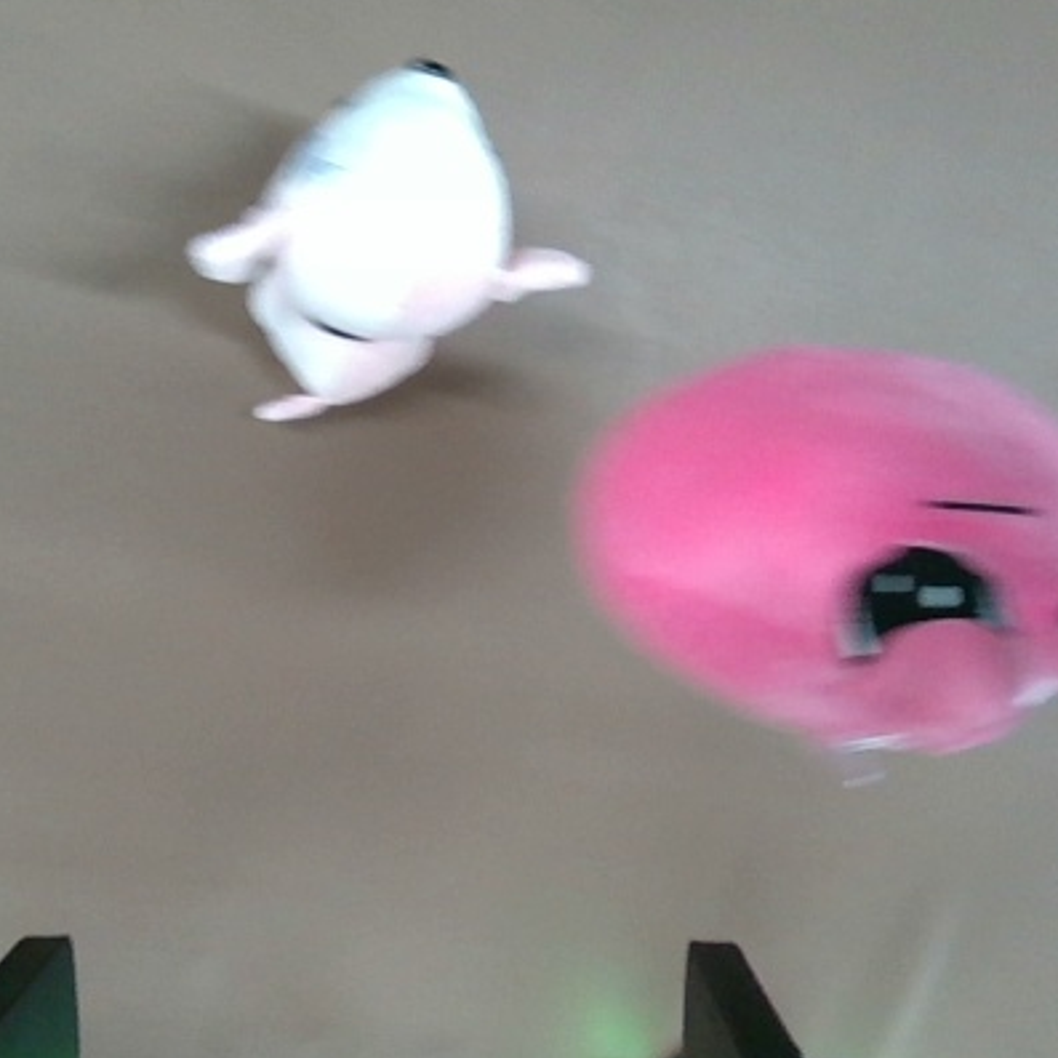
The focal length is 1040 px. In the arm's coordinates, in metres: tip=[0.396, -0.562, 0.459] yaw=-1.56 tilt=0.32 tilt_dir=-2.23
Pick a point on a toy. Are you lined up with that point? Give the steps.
Toy: pixel (369, 251)
Where the gripper would land: (220, 503)
Offset right in the image ≈ 0.059 m
Offset up in the image ≈ 0.128 m
Image right, in the arm's axes = (cos(yaw), sin(yaw)) = (cos(-1.56), sin(-1.56)) = (0.011, -1.000)
Image up, in the arm's axes = (-sin(yaw), cos(yaw)) = (1.000, 0.011)
Move = offset right × image right + offset up × image up = 0.059 × (0.011, -1.000) + 0.128 × (1.000, 0.011) = (0.129, -0.058) m
New position = tip + move = (0.396, -0.562) + (0.129, -0.058) = (0.525, -0.620) m
Length of the move = √(0.129² + (-0.058)²) = 0.141 m
Lined up (within 0.02 m)? 0.141 ≥ 0.02, so no
